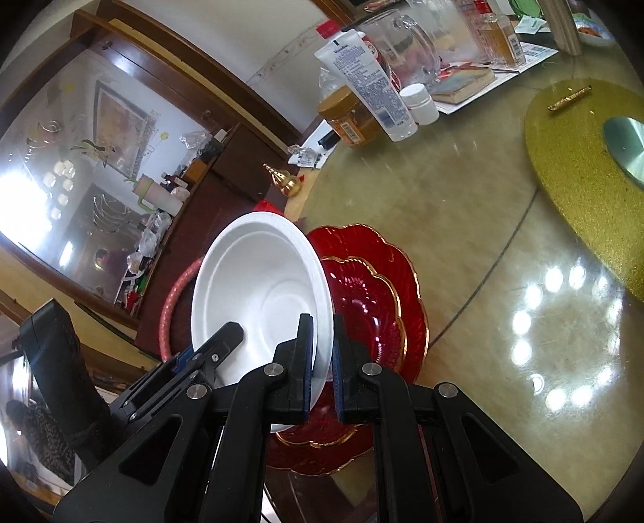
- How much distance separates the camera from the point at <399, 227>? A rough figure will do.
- 27 centimeters
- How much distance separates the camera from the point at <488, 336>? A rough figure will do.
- 16 centimeters
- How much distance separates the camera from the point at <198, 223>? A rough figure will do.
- 105 centimeters
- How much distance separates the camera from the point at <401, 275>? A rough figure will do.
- 15 centimeters
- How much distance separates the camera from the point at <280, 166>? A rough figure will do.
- 146 centimeters
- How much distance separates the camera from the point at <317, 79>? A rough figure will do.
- 132 centimeters
